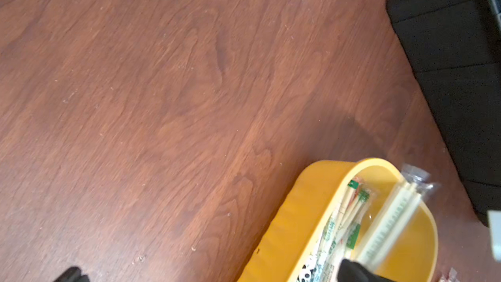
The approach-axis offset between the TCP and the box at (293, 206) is 12 cm.
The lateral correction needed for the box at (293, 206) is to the right.
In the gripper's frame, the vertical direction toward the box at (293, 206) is down.
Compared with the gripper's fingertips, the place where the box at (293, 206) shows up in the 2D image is higher.
